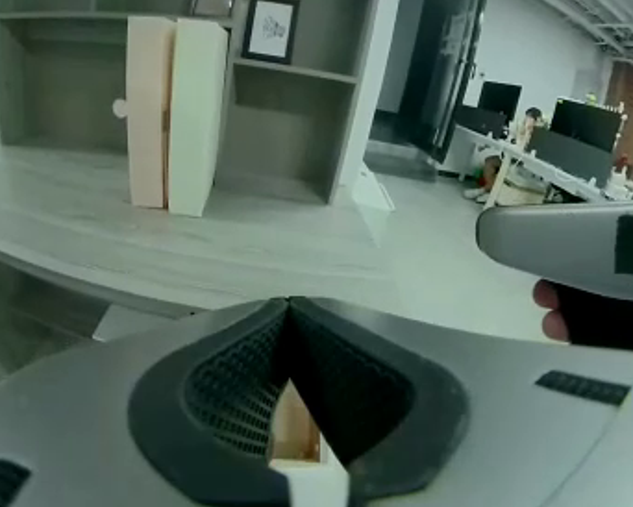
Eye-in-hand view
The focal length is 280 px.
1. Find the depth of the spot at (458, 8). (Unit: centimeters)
227.0 centimeters.
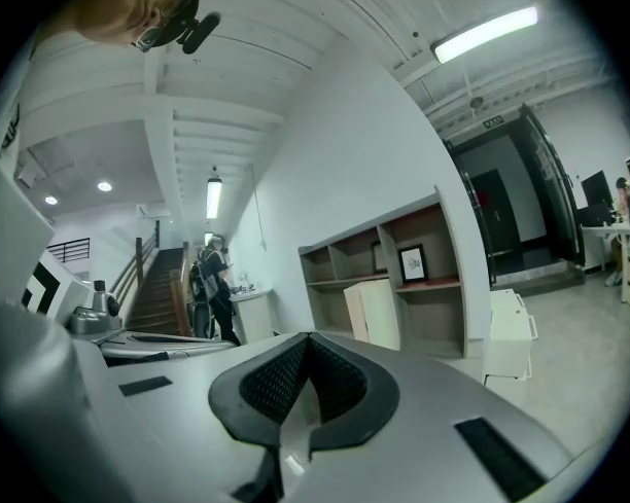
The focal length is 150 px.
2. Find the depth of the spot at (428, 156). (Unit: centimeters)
47.0 centimeters.
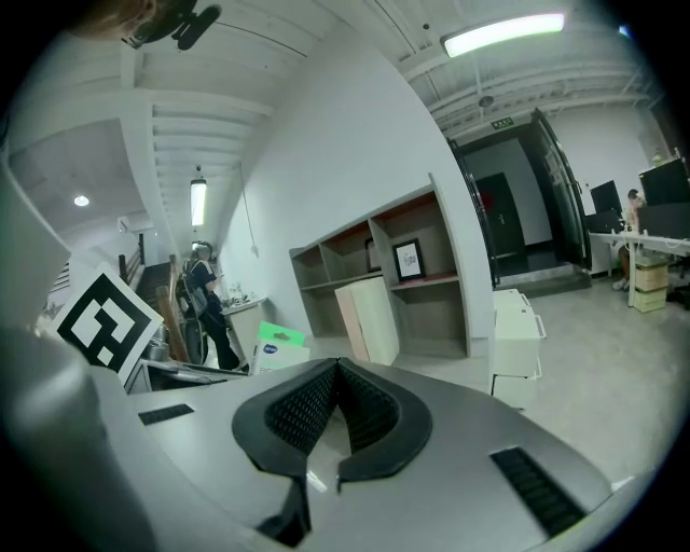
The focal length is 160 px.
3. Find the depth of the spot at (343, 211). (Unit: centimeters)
75.7 centimeters.
